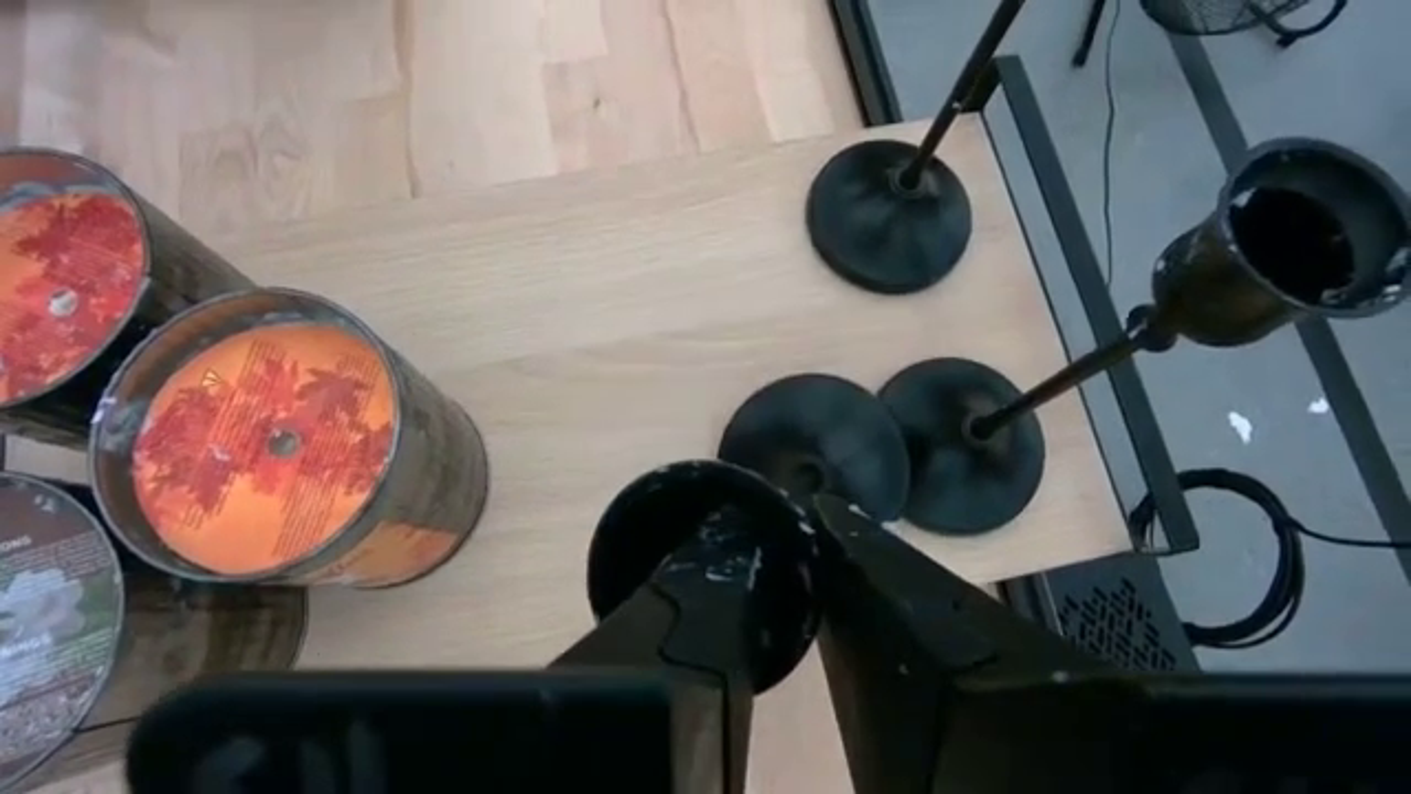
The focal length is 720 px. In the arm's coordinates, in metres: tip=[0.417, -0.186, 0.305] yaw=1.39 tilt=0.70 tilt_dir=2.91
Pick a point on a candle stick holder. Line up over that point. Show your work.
Candle stick holder: at (688, 559)
Going straight down, the gripper lands at: (718, 600)
Offset right in the image: about -0.015 m
Offset up in the image: about -0.009 m, after correcting for the viewing angle (in raw pixels, the point is above the landing spot)
Image right, in the arm's axes = (cos(yaw), sin(yaw)) = (cos(1.39), sin(1.39)) = (0.180, 0.984)
Image up, in the arm's axes = (-sin(yaw), cos(yaw)) = (-0.984, 0.180)
Move = offset right * image right + offset up * image up = -0.015 * (0.180, 0.984) + (-0.009) * (-0.984, 0.180) = (0.006, -0.016) m
New position = tip + move = (0.417, -0.186) + (0.006, -0.016) = (0.423, -0.202) m
Length of the move = sqrt(0.006^2 + (-0.016)^2) = 0.017 m
Lined up before the move (within 0.02 m)? 0.017 < 0.02, so yes
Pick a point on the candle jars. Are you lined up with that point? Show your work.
Candle jars: at (283, 444)
Going straight down, the gripper lands at: (718, 600)
Offset right in the image: about -0.122 m
Offset up in the image: about 0.034 m
Image right, in the arm's axes = (cos(yaw), sin(yaw)) = (cos(1.39), sin(1.39)) = (0.180, 0.984)
Image up, in the arm's axes = (-sin(yaw), cos(yaw)) = (-0.984, 0.180)
Move = offset right * image right + offset up * image up = -0.122 * (0.180, 0.984) + 0.034 * (-0.984, 0.180) = (-0.055, -0.114) m
New position = tip + move = (0.417, -0.186) + (-0.055, -0.114) = (0.362, -0.300) m
Length of the move = sqrt((-0.055)^2 + (-0.114)^2) = 0.127 m
Lined up (within 0.02 m)? 0.127 >= 0.02, so no
